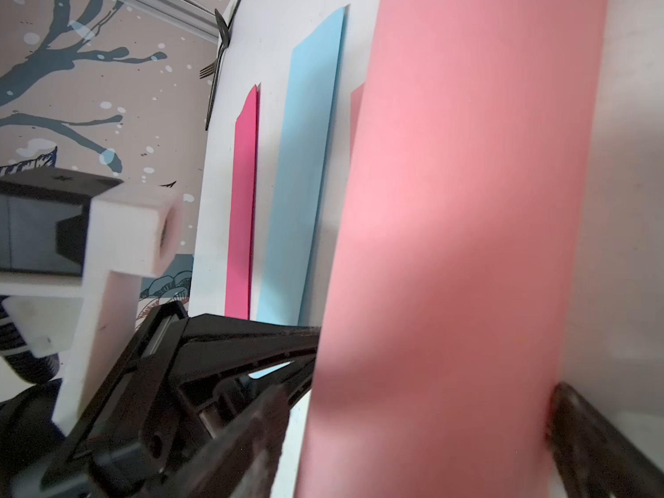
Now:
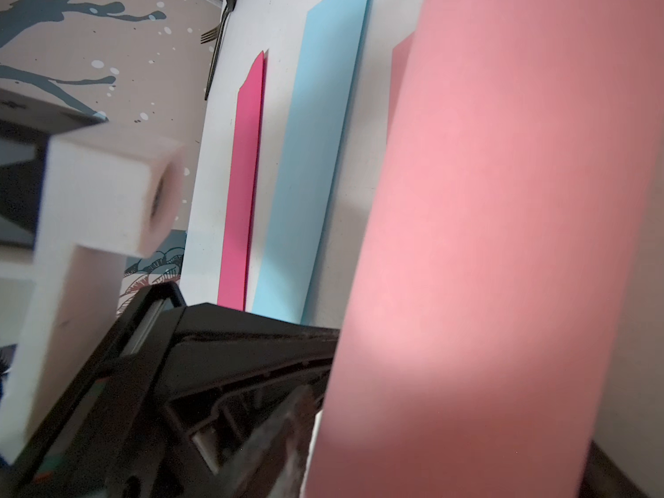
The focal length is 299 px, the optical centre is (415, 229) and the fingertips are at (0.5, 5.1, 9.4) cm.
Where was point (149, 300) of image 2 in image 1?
[160, 317]
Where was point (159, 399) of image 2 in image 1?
[172, 384]
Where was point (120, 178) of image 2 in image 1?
[138, 222]
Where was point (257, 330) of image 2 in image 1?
[247, 330]
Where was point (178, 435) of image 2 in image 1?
[188, 411]
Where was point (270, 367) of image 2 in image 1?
[258, 357]
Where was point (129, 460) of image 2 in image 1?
[154, 424]
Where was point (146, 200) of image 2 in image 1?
[156, 235]
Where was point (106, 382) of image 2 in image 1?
[132, 375]
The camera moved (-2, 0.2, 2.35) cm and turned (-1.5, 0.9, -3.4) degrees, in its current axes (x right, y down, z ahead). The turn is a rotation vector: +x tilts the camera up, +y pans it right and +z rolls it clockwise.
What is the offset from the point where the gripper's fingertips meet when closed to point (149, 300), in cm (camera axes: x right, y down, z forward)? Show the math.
In image 1: (160, 317)
Lens distortion: small
With the camera's turn undone = (160, 317) rotated by (1.5, -0.9, 3.4) degrees = (149, 294)
Parallax in y = 294 - 300 = -6 px, too small to triangulate
Depth ≈ 13.8 cm
Right of the camera ≈ -12.3 cm
Down from the camera ≈ 3.1 cm
From the fingertips = (right, down, depth) - fingertips = (-12.3, 3.1, 13.8) - (0.5, 5.1, 9.4) = (-12.8, -2.0, 4.4) cm
Is that point where the fingertips would close? no
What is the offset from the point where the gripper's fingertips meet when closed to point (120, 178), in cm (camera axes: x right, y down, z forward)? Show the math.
In image 1: (138, 222)
Lens distortion: small, but non-square pixels can throw off triangulation
Depth ≈ 7.5 cm
Right of the camera = (x - centre x) * depth / focal length = (120 - 415) * 7.5 / 299 = -7.4 cm
Down from the camera = (y - centre y) * depth / focal length = (178 - 229) * 7.5 / 299 = -1.3 cm
From the fingertips = (right, down, depth) - fingertips = (-7.4, -1.3, 7.5) - (0.5, 5.1, 9.4) = (-7.9, -6.4, -1.9) cm
Is that point where the fingertips would close? no
